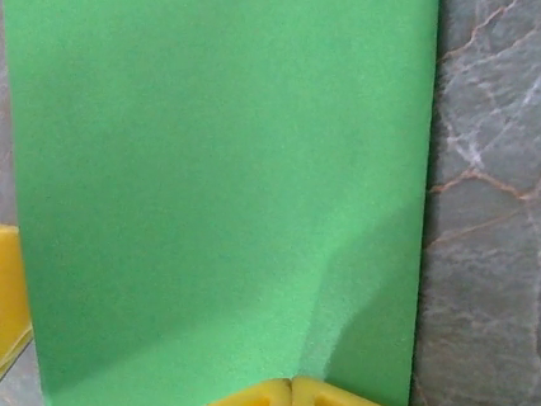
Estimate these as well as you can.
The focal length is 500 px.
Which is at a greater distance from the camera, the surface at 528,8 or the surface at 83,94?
the surface at 83,94
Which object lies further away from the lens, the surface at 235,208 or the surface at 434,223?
the surface at 235,208
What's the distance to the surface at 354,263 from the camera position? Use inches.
3.3 inches
